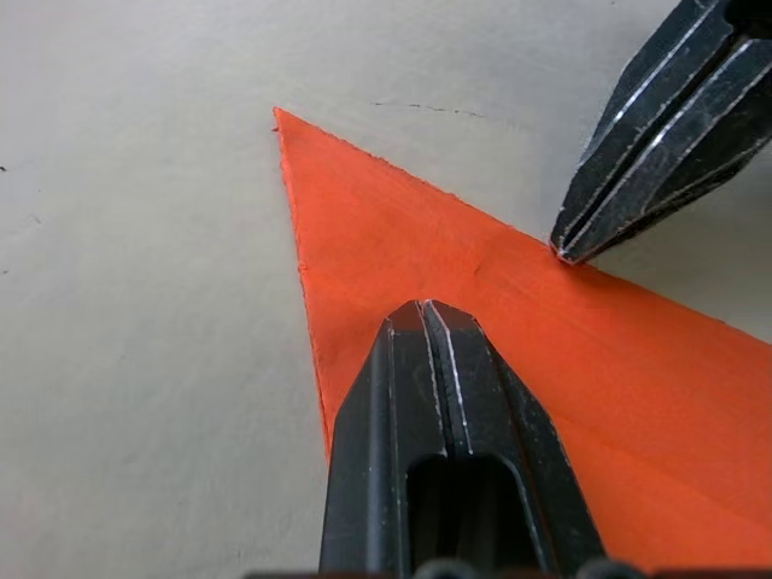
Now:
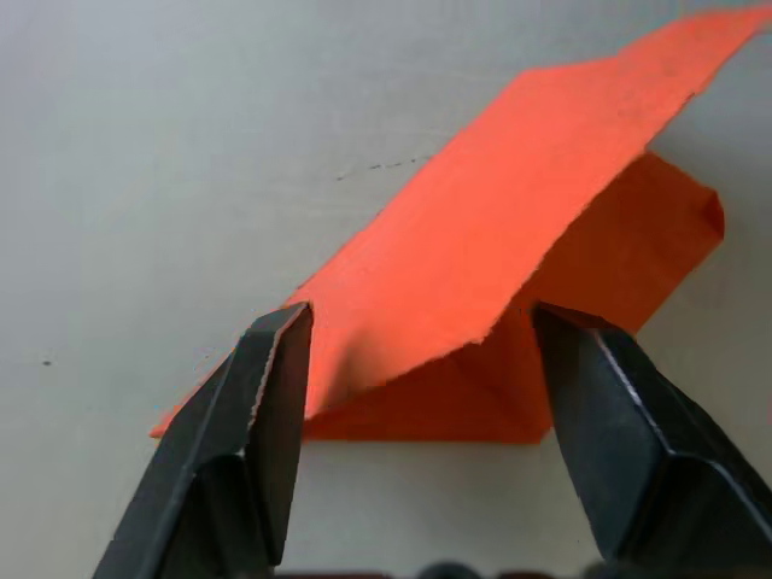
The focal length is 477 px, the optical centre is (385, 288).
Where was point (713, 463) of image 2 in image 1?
on the gripper
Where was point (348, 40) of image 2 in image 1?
out of view
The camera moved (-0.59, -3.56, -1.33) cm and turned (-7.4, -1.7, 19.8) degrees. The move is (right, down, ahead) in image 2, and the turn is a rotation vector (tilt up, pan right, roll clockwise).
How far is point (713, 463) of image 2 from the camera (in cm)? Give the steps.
In image 1: it moves with the camera, so can't triangulate
Depth by eye ≈ 5.7 cm
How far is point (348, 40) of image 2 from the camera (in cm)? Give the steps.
In image 1: out of view, so can't triangulate
Depth by eye ≈ 16.7 cm
